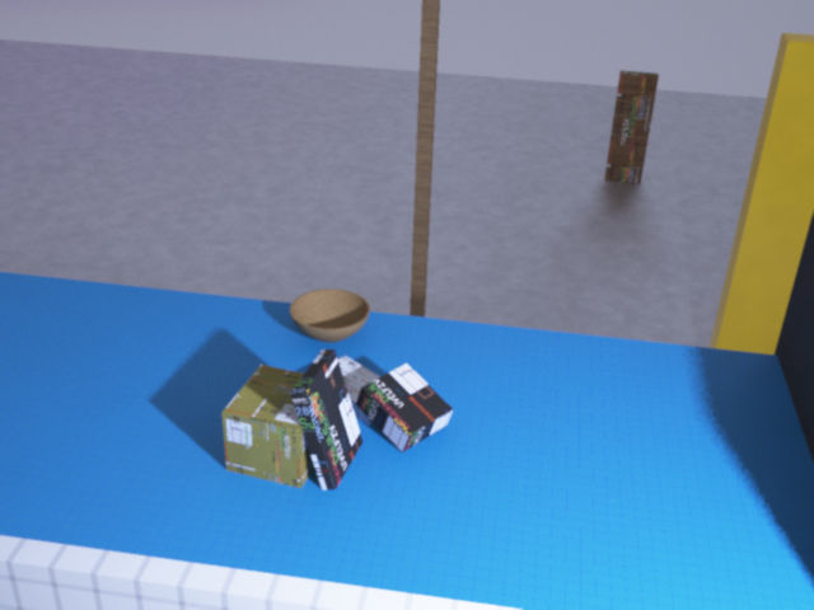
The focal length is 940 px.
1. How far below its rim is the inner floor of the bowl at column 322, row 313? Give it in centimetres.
3 centimeters
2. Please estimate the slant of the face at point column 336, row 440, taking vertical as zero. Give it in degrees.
16 degrees
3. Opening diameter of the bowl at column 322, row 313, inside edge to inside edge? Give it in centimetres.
10 centimeters
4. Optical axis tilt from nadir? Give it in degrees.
60 degrees
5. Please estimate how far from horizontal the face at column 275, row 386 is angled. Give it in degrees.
0 degrees
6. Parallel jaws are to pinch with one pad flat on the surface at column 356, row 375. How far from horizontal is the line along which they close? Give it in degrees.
90 degrees
